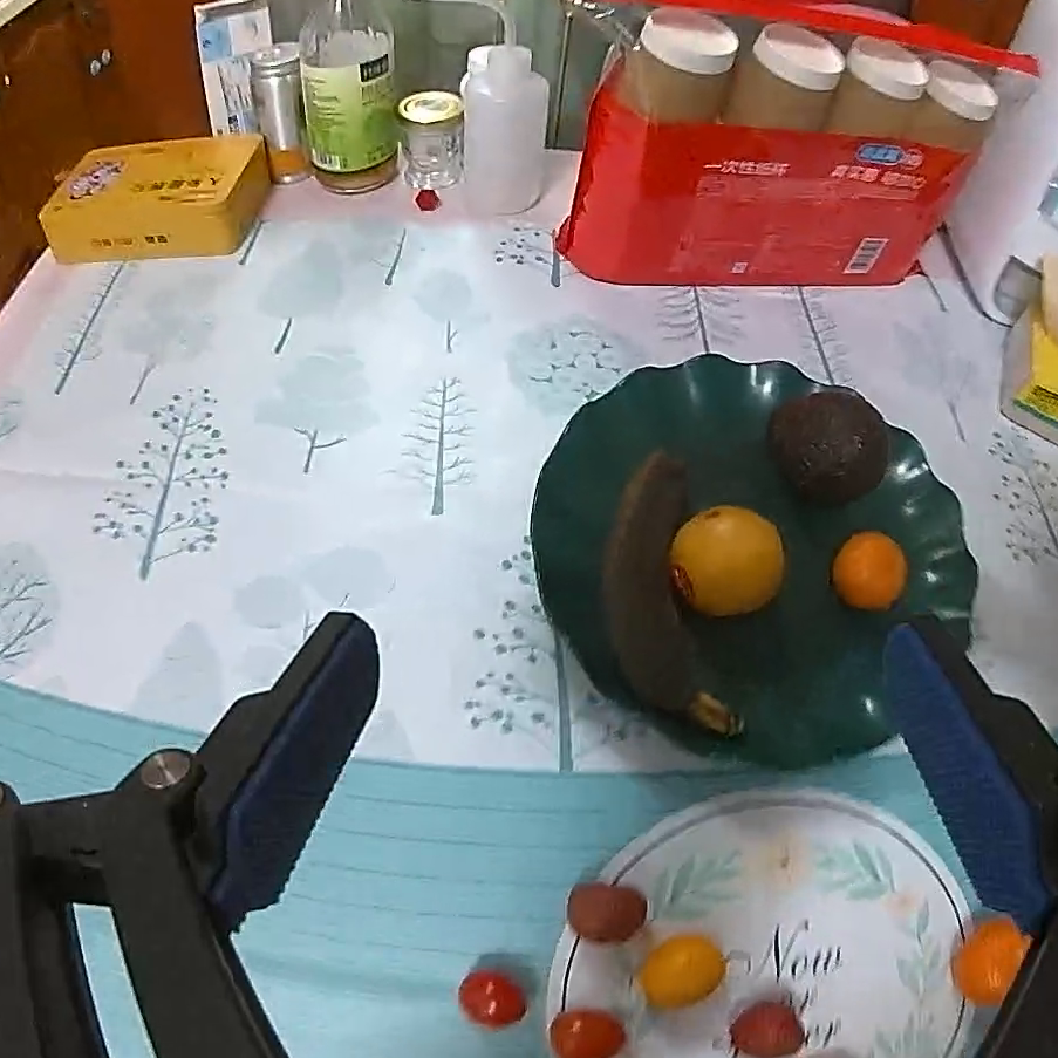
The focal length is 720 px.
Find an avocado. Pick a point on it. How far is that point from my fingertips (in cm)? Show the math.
Where the fingertips would meet: pixel (621, 619), depth ~ 13.1 cm
Avocado: pixel (825, 437), depth ~ 37.0 cm
Forward = object depth - fingertip depth = 37.0 - 13.1 = 23.9 cm
Right of the fingertips ~ 10.7 cm
Down from the fingertips ~ -3.1 cm
Straight-line distance = sqrt(forward**2 + right**2 + down**2) = sqrt(23.9**2 + 10.7**2 + (-3.1)**2) = 26.4 cm
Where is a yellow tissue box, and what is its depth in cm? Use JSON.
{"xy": [173, 195], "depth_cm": 43.4}
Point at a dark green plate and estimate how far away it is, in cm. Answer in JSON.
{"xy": [799, 664], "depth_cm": 33.7}
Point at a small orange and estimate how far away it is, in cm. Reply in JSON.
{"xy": [871, 565], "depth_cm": 34.2}
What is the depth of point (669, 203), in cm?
43.1
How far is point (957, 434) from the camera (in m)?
0.457
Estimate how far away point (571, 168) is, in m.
0.587
